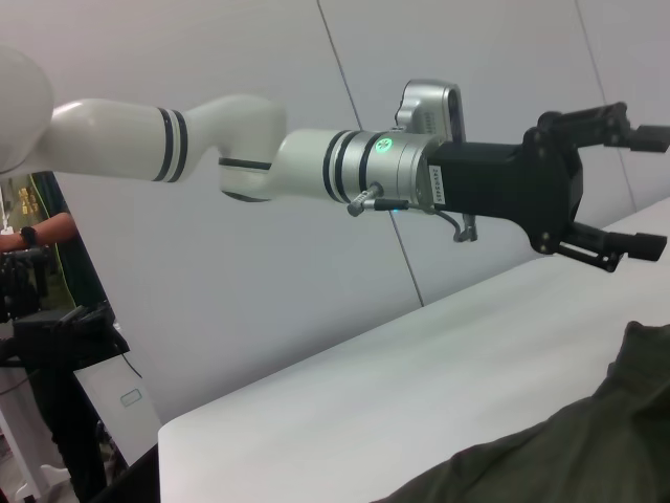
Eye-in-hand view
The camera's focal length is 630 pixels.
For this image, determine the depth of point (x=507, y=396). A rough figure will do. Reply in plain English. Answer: Point (x=507, y=396) lies at roughly 54 cm from the camera.
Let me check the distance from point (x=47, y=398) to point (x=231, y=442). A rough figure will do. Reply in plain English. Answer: The vector from point (x=47, y=398) to point (x=231, y=442) has a length of 123 cm.
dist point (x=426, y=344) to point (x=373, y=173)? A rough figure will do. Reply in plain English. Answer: Straight-line distance, point (x=426, y=344) to point (x=373, y=173): 32 cm.
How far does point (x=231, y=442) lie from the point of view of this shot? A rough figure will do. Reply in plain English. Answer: The camera's distance to point (x=231, y=442) comes out to 66 cm.
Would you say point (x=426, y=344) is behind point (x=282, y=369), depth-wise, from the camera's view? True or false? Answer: False
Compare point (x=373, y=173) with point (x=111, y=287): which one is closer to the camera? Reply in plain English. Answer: Of point (x=373, y=173) and point (x=111, y=287), the camera is closer to point (x=373, y=173).
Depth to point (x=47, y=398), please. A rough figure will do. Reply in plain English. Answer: Point (x=47, y=398) appears at a camera distance of 169 cm.
